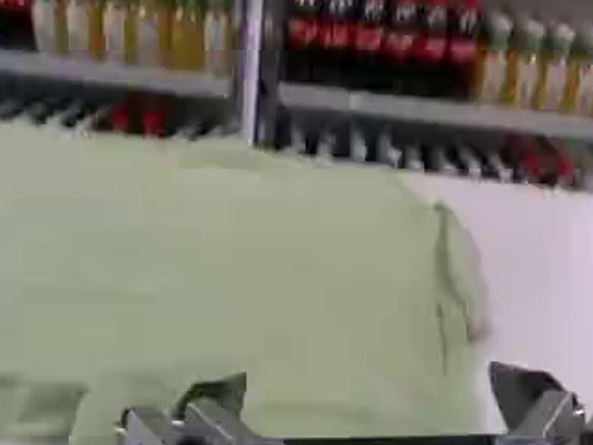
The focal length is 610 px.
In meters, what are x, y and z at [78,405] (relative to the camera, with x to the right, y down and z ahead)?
(-0.109, 0.092, 0.311)

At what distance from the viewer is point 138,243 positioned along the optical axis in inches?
18.75

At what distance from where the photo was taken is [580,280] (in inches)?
19.07

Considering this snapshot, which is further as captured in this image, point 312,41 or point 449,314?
point 312,41

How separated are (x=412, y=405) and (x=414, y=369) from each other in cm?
3.2

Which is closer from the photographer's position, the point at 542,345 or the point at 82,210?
the point at 542,345

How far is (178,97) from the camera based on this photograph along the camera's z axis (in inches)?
62.30

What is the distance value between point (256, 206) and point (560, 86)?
1060mm

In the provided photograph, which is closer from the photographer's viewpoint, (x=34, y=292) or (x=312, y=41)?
(x=34, y=292)

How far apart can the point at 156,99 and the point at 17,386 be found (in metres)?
1.276

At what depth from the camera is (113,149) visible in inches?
25.42

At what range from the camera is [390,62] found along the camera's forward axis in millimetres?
1357

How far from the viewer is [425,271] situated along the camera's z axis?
473 mm

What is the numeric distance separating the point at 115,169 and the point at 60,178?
5.1 centimetres

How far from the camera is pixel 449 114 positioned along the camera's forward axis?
1359 millimetres

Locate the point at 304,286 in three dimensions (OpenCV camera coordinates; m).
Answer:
(0.007, 0.046, 0.437)

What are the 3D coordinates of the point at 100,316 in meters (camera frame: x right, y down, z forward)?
(-0.120, 0.058, 0.385)

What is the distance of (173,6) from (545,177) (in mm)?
940

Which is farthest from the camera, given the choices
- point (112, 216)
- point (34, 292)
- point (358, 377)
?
point (112, 216)

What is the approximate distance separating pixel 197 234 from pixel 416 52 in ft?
3.225

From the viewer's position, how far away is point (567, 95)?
53.42 inches

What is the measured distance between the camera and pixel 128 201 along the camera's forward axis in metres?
0.539

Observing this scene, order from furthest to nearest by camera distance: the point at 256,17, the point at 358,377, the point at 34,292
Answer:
1. the point at 256,17
2. the point at 34,292
3. the point at 358,377
